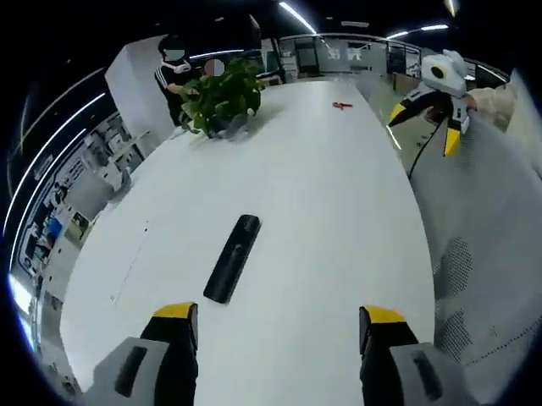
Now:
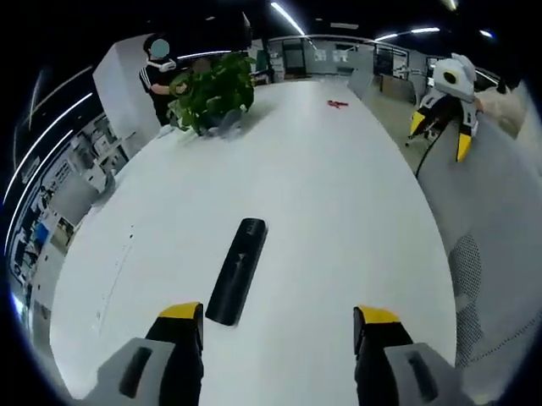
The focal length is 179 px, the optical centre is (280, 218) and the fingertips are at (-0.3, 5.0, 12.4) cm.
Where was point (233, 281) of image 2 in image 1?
[228, 266]
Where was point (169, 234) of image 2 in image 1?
[179, 229]
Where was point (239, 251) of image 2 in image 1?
[235, 242]
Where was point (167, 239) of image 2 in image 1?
[177, 233]
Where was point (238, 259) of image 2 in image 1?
[233, 248]
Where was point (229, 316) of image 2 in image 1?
[222, 295]
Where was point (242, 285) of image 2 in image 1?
[235, 271]
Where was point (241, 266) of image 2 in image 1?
[235, 255]
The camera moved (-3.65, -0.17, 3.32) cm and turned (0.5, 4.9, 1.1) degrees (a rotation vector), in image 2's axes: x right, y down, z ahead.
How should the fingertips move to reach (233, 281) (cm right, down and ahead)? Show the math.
In image 1: (228, 266)
Lens distortion: small
Without the rotation = (228, 266) rotated by (-0.5, -4.9, -1.1) degrees = (212, 270)
Shift in x = 212 − 233 = -21 px
Pixels from centre = 212 − 280 = -68 px
Depth = (focal length × move right − pixels from centre × move ahead) ÷ shift = (179 × (-3.65) − (-68) × 3.32) ÷ (-21) = (-653.35 − (-225.76)) ÷ (-21) = -427.59 ÷ (-21) = 20.4 cm
Right of the camera ≈ -5.7 cm
Down from the camera ≈ 7.6 cm
Offset = (right, down, depth) − fingertips = (-5.7, 7.6, 20.4) − (-0.3, 5.0, 12.4) = (-5.4, 2.6, 8.0) cm
Would the fingertips close on that exact spot? no
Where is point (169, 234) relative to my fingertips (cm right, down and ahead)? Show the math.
In image 1: (179, 229)
Lens distortion: too large to triangulate
Depth ≈ 27.8 cm
Right of the camera ≈ -20.0 cm
Down from the camera ≈ 2.8 cm
Offset = (right, down, depth) − fingertips = (-20.0, 2.8, 27.8) − (-0.3, 5.0, 12.4) = (-19.7, -2.2, 15.4) cm
Would the fingertips close on that exact spot? no
